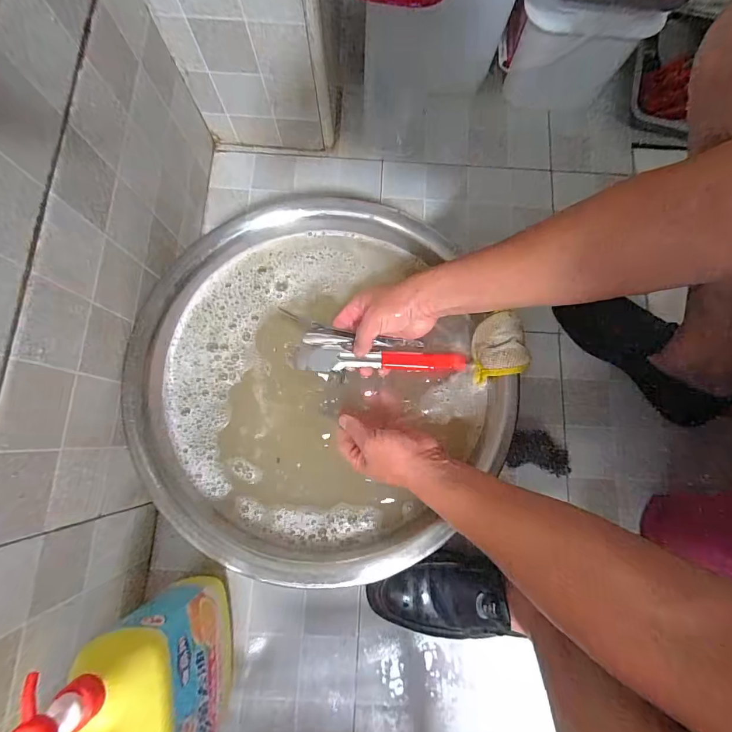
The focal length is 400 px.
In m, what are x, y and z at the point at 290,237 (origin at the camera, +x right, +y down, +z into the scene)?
(-0.101, -0.174, 0.535)

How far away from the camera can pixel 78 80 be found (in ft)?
1.24

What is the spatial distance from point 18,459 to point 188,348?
0.20 metres

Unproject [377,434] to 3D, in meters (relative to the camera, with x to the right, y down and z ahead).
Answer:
(0.013, 0.076, 0.445)

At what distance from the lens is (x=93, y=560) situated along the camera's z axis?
439mm

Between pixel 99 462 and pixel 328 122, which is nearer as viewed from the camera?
pixel 99 462

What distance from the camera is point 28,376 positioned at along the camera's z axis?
34.5 centimetres

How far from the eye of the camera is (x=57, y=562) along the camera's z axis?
1.283 feet

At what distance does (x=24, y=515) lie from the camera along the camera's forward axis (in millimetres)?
349

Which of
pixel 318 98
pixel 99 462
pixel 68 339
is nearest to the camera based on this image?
pixel 68 339

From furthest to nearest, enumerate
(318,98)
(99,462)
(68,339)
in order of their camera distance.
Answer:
1. (318,98)
2. (99,462)
3. (68,339)

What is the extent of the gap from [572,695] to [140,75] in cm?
76.6

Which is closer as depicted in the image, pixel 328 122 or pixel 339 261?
pixel 339 261

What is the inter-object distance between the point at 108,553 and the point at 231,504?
0.14 metres

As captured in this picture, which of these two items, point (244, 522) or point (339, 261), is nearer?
point (244, 522)

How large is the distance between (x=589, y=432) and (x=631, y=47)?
1.918ft

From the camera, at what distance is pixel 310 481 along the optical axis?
1.578 feet

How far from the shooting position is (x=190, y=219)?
1.981 ft

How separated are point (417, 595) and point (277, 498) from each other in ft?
0.74

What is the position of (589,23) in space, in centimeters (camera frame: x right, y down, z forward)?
(31.4, -48.1, 54.2)

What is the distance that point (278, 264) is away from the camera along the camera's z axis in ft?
1.74

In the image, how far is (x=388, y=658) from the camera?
537 mm

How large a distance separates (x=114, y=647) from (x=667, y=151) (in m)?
1.07
